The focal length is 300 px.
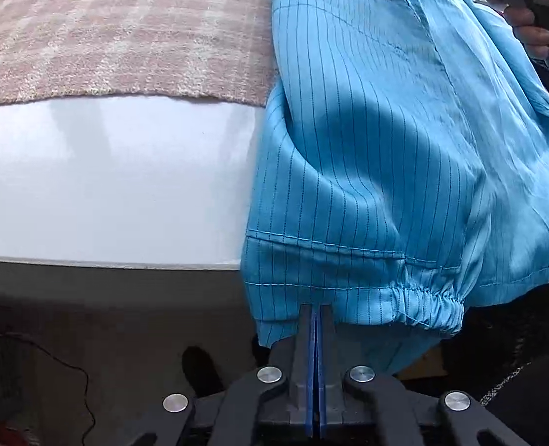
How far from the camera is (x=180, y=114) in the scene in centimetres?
13.5

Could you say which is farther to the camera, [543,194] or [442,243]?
[543,194]

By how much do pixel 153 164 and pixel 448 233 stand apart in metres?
0.14

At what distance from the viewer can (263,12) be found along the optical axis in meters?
0.17

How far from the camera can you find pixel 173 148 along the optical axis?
0.422ft

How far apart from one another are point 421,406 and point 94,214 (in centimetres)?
13.1

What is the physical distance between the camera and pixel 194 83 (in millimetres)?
142

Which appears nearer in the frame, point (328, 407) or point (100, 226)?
point (328, 407)

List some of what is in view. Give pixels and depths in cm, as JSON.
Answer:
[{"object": "blue jacket", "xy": [396, 136], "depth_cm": 11.9}]

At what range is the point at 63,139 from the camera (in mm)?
116

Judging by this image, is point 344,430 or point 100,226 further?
point 100,226

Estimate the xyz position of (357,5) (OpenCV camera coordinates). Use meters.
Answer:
(0.052, -0.153, 0.167)

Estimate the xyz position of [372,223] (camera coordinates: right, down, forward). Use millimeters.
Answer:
(36, 0, 108)

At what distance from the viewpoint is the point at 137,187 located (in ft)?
0.39

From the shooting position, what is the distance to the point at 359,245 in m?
0.11

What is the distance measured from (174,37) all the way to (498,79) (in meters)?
0.32

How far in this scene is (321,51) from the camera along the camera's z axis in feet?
0.42

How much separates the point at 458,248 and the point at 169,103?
15.8 centimetres
